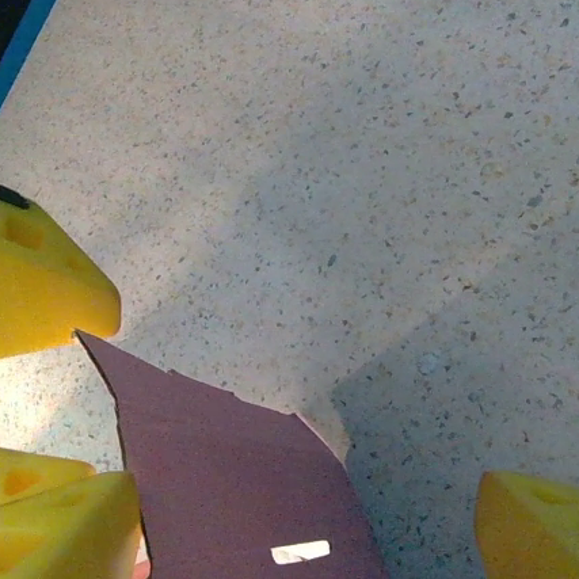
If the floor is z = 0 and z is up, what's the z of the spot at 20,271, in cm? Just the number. 13.2
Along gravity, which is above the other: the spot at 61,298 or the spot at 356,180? spot at 61,298
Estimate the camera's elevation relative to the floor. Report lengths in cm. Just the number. 19.4
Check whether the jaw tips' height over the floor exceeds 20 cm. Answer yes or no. no
